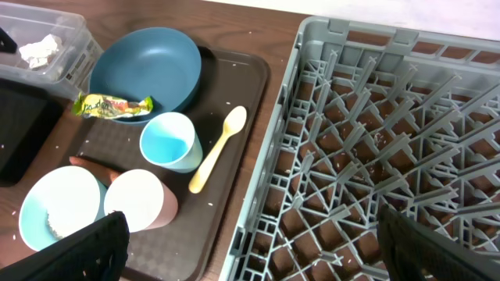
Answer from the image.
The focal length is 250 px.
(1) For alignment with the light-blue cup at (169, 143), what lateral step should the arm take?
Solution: left: 120 millimeters
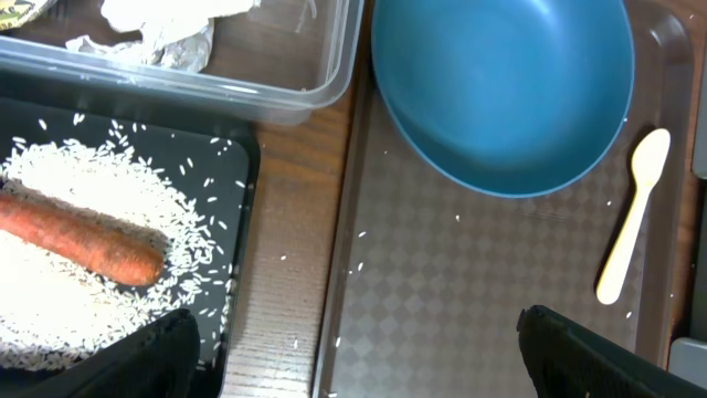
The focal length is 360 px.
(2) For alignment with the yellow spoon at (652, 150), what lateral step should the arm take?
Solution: right: 263 millimeters
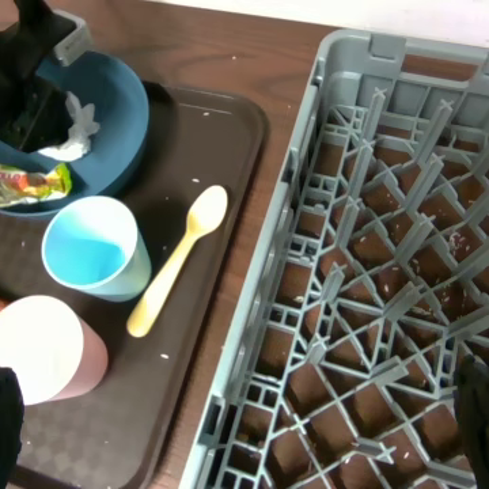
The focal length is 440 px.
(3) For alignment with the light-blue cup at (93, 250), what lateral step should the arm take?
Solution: left: 120 millimeters
